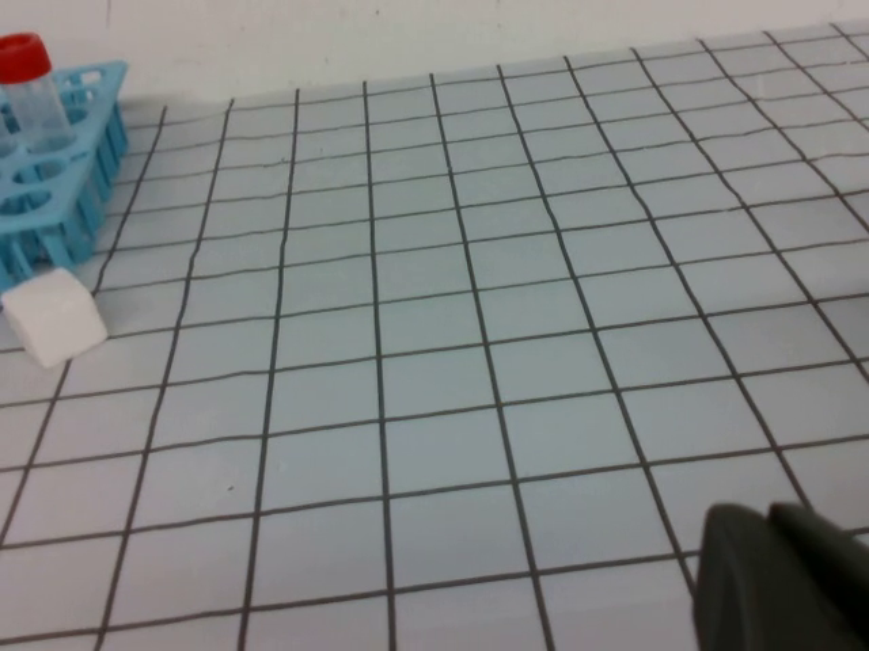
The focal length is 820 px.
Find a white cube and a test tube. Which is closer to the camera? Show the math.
White cube: at (52, 315), depth ≈ 36.2 cm
Test tube: at (25, 64), depth ≈ 40.3 cm
Depths: 36.2 < 40.3
Closer to the camera: white cube
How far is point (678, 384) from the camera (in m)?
0.335
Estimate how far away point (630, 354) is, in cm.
35.0
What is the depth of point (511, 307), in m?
0.380
